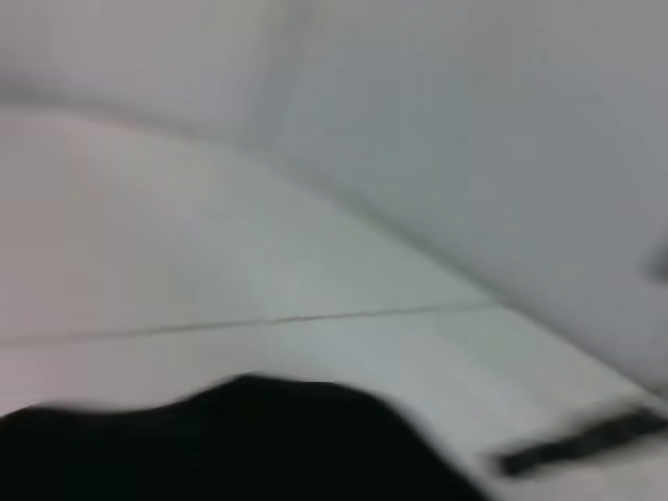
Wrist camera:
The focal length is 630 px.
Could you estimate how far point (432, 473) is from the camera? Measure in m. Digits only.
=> 0.396
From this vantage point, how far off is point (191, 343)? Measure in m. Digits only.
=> 0.428
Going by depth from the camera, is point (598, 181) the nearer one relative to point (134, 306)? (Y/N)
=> N
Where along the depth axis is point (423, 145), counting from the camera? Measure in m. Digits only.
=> 1.008
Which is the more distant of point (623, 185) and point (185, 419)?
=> point (623, 185)
